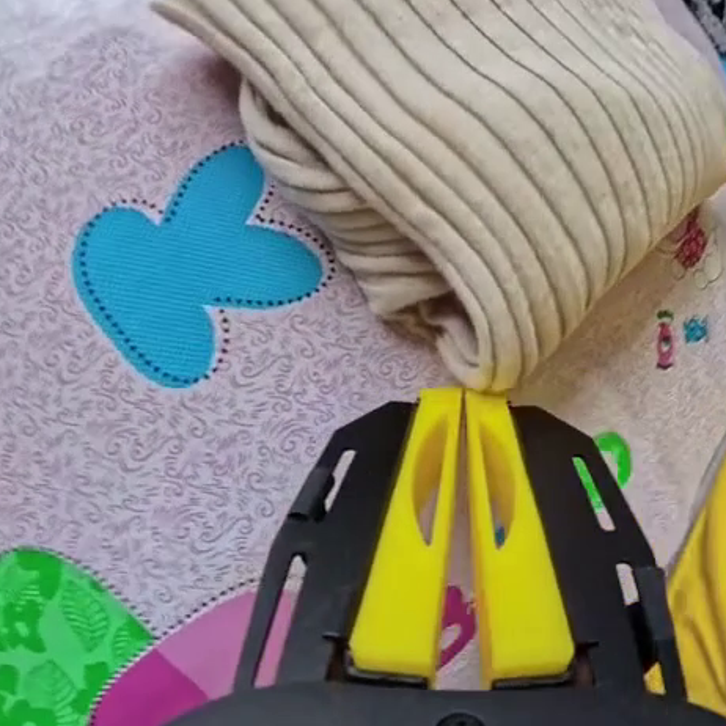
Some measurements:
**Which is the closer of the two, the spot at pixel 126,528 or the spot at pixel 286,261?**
the spot at pixel 126,528

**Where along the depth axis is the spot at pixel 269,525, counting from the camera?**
180 mm

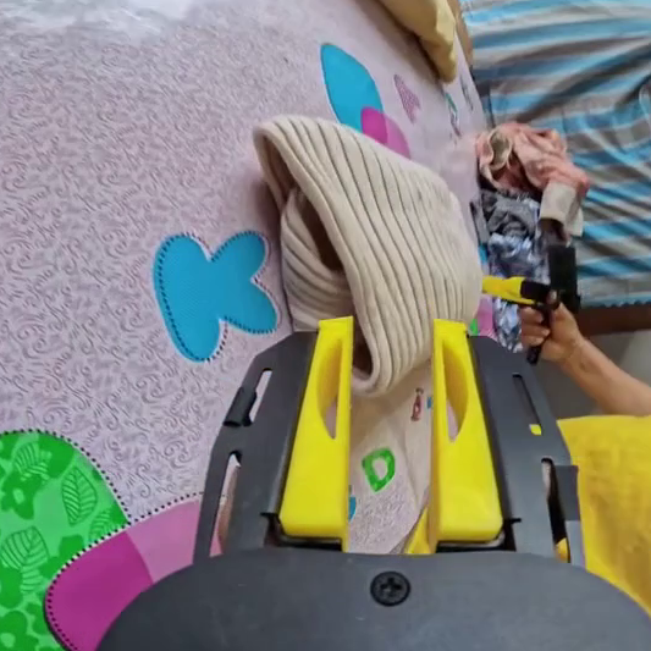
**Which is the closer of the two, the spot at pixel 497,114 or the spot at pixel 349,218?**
the spot at pixel 349,218

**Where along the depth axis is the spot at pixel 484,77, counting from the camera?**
1163 mm

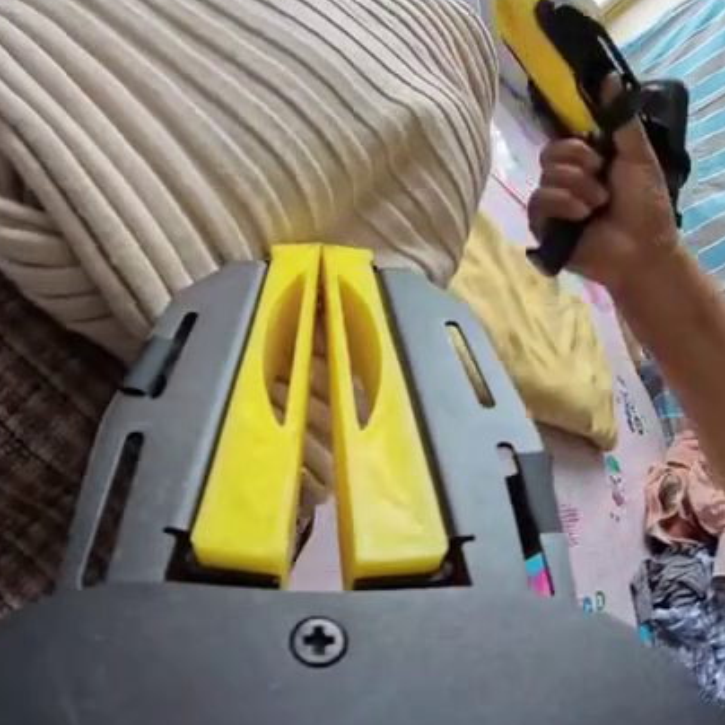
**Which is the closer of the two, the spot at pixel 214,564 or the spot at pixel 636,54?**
the spot at pixel 214,564

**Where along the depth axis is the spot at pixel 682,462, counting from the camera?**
1448 mm

